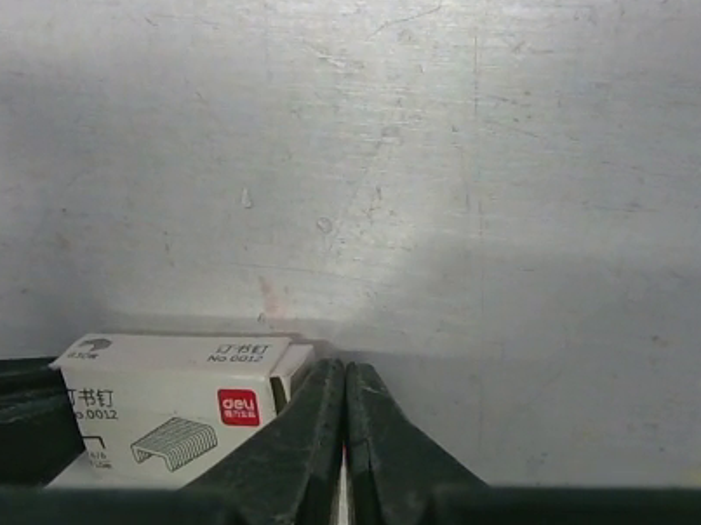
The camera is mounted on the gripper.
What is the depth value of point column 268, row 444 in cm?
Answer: 9.4
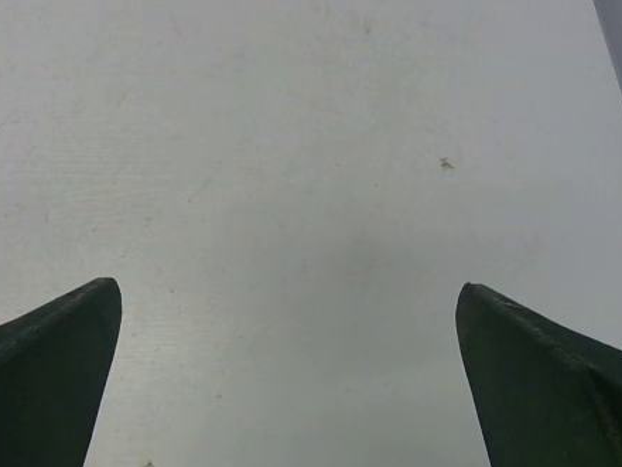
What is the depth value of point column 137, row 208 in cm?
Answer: 40.5
